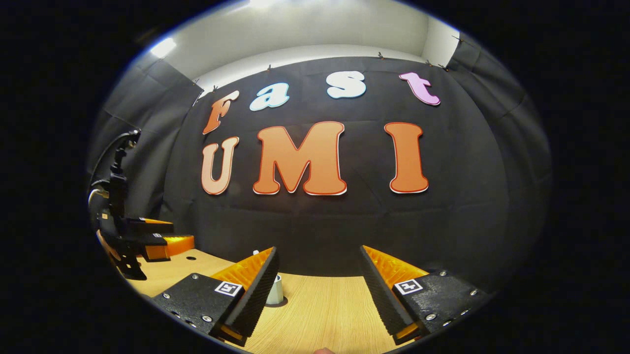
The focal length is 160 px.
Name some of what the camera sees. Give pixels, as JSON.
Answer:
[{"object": "desktop", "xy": [320, 315]}, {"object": "cup", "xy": [274, 291]}]

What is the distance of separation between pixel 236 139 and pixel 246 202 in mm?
342

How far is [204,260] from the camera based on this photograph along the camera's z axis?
20.01 inches

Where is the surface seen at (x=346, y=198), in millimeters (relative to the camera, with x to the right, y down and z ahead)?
(94, 65, 505)

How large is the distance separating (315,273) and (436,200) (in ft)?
1.773

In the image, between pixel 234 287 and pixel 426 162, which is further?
pixel 426 162

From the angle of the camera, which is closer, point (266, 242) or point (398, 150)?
point (398, 150)

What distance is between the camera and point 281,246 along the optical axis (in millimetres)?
544

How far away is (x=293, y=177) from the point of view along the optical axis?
554 mm

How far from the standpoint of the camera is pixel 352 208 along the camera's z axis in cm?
49.8

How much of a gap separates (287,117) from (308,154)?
0.746 feet

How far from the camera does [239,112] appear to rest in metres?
0.697

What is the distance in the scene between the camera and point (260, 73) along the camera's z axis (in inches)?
29.35

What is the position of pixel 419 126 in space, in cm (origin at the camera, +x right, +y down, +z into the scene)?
(38.4, -23.5, 47.2)

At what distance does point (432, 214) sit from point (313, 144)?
51.4 centimetres

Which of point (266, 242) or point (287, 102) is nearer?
point (266, 242)

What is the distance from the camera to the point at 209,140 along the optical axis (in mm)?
715

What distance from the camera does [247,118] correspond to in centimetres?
67.3
